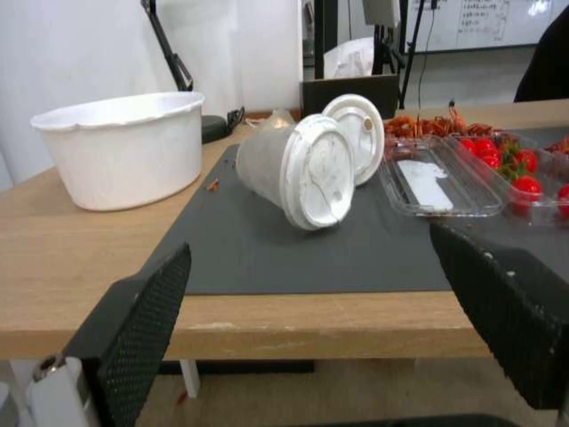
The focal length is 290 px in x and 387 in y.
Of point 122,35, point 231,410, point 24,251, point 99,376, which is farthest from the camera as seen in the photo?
point 231,410

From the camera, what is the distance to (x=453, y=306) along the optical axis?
0.681 ft

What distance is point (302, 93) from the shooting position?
67.7 cm

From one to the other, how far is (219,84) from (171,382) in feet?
2.89

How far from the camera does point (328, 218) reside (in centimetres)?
28.6

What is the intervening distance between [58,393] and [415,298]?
0.22 meters

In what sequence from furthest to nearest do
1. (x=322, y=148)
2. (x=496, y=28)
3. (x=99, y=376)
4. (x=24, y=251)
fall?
(x=496, y=28) → (x=24, y=251) → (x=322, y=148) → (x=99, y=376)

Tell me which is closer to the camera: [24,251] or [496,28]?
[24,251]

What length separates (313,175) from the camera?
270 millimetres

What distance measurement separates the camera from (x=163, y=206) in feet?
1.30

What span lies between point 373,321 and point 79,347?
18.0 centimetres

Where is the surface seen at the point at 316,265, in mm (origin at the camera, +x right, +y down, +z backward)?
(30, 34, -260)

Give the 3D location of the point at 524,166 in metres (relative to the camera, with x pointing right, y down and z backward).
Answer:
(0.283, -0.044, -0.335)

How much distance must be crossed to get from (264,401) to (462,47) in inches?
101.37

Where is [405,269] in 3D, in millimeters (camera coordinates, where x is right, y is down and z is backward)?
(103, 34, -244)

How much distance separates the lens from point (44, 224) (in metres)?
0.38

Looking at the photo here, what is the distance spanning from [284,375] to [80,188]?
3.090 ft

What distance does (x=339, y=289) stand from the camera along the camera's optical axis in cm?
23.4

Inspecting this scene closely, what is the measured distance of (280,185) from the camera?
0.27m

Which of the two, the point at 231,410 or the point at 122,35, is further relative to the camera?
the point at 231,410

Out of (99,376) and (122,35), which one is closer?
(99,376)

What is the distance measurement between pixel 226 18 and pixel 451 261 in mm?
770

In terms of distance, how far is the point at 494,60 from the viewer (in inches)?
101.07
